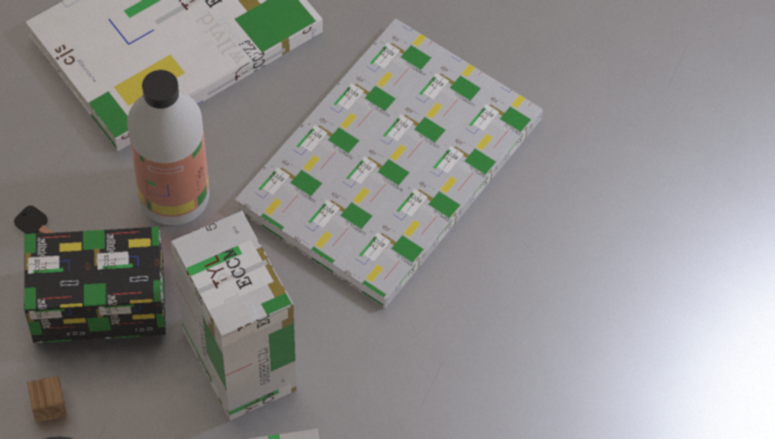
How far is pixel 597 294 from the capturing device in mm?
1950

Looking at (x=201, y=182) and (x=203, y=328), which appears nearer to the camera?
(x=203, y=328)

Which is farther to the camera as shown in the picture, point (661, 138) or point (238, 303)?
point (661, 138)

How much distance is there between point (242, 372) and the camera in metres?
1.818

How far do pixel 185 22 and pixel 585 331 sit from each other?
0.468 meters

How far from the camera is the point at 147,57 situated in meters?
2.036

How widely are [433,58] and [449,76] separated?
2.4cm

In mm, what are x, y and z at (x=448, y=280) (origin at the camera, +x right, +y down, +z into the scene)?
(53, 53, 1954)

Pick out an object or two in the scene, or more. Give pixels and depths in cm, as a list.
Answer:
- book [388,162]: 199.0 cm
- key [32,220]: 197.1 cm

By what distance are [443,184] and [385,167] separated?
0.054m

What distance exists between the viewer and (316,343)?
6.305 feet

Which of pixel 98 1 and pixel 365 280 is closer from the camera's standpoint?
pixel 365 280

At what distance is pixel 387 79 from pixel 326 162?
0.341 feet

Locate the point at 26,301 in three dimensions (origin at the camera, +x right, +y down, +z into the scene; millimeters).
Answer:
(-301, 68, 1864)

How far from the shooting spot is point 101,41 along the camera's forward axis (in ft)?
6.704

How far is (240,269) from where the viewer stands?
1.773 metres

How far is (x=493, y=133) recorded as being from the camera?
6.586 feet

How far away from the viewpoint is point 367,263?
1940mm
